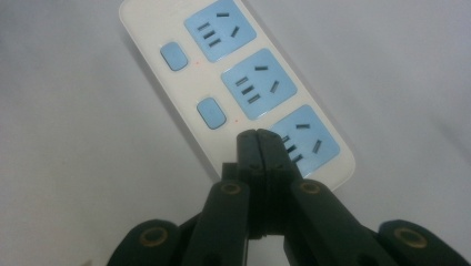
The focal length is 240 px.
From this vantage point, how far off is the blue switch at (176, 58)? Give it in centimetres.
14.5 centimetres
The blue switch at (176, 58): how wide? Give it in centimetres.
1.2 centimetres
